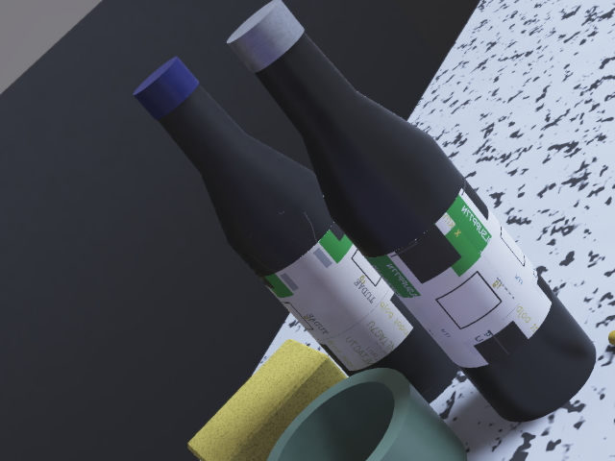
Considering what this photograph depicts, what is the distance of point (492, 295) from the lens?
47.4cm

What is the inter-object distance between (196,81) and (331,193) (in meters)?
0.110

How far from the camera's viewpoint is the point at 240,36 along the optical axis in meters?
0.440

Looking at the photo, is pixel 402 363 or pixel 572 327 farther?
pixel 402 363

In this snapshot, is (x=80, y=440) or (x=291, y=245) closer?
(x=291, y=245)

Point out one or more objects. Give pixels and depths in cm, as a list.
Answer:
- bottle (423, 228): 45.9 cm

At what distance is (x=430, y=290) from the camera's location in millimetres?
473

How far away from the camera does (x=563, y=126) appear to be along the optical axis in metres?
0.736

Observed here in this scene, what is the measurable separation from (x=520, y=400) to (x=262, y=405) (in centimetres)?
19.3

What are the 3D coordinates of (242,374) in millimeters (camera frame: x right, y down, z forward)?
(-69, 154, 1105)

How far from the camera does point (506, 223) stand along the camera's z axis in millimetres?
680

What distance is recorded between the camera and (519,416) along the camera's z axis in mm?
505

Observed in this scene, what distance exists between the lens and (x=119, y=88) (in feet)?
3.602

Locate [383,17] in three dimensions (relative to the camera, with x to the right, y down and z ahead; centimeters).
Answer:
(10.7, -29.8, 144.9)

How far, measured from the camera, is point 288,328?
0.785 meters

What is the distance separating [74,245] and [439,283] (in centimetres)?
61.0

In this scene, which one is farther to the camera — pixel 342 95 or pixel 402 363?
pixel 402 363

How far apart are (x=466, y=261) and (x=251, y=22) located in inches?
5.64
